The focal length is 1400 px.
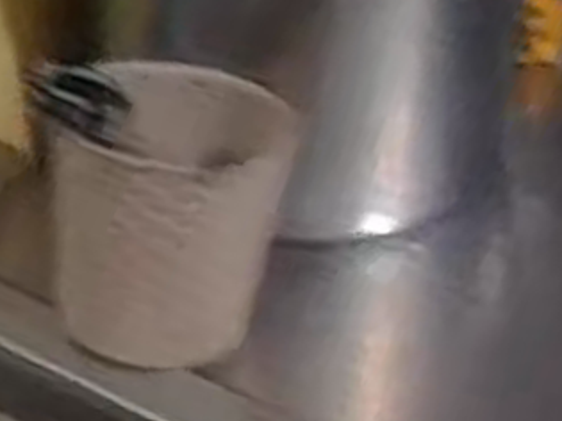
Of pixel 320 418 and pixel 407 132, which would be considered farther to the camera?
pixel 407 132

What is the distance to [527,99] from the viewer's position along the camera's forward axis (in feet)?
3.82

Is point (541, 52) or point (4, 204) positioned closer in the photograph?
point (4, 204)

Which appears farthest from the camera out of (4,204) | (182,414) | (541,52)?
(541,52)

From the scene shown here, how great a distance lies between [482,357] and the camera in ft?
2.84

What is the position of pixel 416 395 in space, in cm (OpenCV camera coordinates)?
(7.9, 10.8, 82.6)

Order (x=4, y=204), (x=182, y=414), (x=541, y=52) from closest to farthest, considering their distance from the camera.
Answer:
1. (x=182, y=414)
2. (x=4, y=204)
3. (x=541, y=52)

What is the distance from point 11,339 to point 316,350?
0.19 metres

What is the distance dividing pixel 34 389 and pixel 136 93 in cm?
18.6

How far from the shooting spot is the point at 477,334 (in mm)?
882

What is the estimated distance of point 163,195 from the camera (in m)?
0.76

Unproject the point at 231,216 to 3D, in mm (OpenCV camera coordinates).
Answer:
(-28, 3, 778)

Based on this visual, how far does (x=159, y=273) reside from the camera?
0.79 meters

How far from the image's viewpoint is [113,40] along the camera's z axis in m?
1.02

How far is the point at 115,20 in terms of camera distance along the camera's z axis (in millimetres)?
1010

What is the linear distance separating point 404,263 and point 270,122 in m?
0.14

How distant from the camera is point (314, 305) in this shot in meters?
0.90

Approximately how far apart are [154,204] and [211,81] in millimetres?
126

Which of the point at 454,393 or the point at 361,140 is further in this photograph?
the point at 361,140

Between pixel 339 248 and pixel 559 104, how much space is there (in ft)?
1.09

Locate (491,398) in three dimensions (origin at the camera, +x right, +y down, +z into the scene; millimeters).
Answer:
(122, 109, 824)

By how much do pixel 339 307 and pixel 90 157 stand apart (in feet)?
0.71

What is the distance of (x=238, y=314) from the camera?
0.81m
